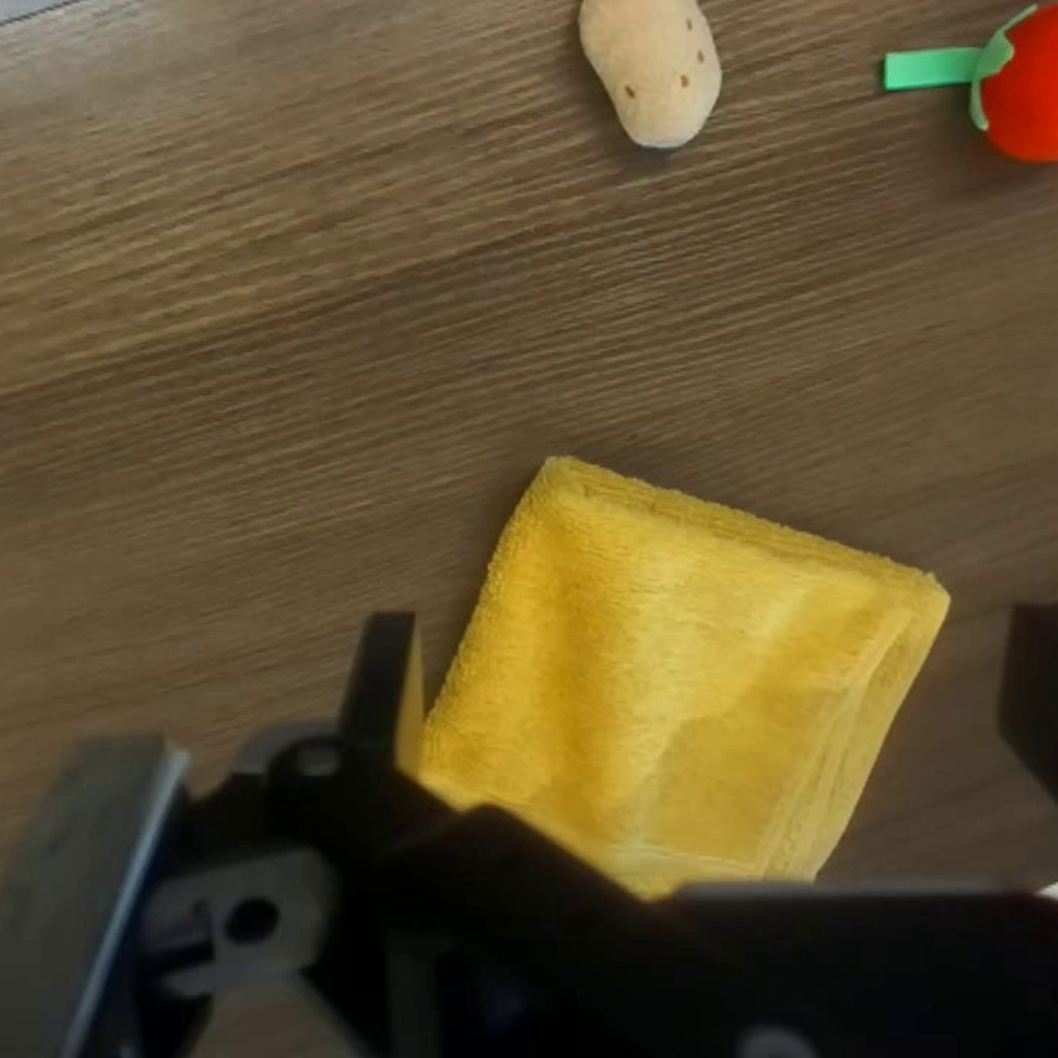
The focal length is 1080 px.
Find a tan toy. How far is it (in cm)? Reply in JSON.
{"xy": [656, 75], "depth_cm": 32.8}
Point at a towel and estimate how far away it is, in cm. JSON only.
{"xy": [682, 675], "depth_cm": 41.3}
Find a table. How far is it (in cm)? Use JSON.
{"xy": [181, 443], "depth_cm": 37.5}
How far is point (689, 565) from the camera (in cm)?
39.3
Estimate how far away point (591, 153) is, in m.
0.364
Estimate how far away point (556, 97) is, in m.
0.357
